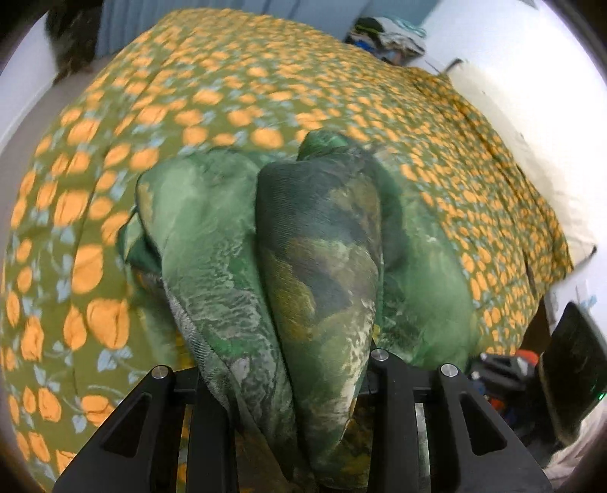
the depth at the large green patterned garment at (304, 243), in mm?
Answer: 77 millimeters
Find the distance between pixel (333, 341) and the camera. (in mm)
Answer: 69 millimeters
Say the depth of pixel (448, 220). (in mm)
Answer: 425 millimeters
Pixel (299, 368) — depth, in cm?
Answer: 7.1 centimeters
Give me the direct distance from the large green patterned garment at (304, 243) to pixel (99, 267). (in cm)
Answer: 20.5 centimeters
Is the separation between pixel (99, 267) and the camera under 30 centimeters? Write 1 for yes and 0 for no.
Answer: 1
